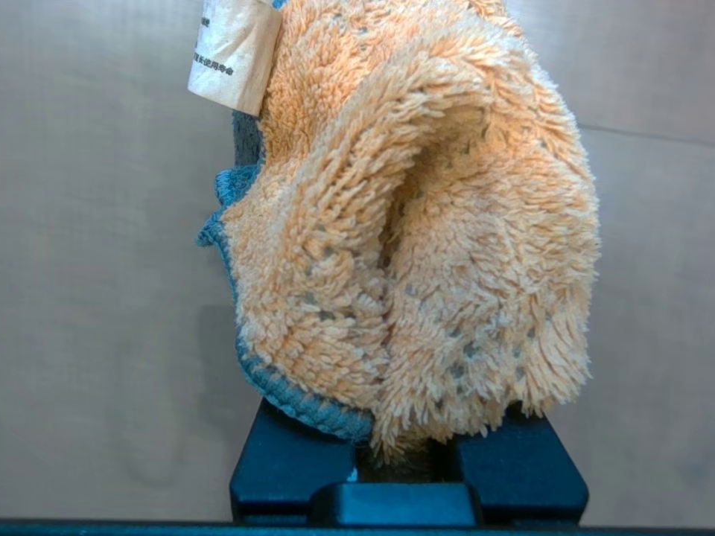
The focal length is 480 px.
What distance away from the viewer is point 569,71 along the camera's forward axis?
18.0 centimetres

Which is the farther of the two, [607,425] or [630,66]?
[607,425]

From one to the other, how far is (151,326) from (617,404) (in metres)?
0.215

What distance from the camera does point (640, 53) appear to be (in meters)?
0.177

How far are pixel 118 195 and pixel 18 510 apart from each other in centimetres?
18.6

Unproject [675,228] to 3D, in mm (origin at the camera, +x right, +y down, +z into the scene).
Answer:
(126, -16, 193)

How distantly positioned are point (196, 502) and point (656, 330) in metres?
0.233

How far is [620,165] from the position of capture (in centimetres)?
18.8

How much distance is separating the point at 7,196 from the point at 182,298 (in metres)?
0.088

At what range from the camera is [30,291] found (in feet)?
0.705

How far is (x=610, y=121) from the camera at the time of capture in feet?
0.604

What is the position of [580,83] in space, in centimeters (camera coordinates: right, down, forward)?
(8.3, -6.9, 18.1)

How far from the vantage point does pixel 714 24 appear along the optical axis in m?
0.173

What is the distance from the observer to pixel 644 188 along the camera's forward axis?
0.189 m

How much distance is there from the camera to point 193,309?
0.215m

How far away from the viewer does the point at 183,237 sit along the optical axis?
0.676ft

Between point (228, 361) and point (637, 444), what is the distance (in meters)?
0.192

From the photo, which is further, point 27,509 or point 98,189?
point 27,509

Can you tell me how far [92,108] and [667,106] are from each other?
0.739ft

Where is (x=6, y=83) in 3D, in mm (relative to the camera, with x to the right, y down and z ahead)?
(-145, -76, 191)
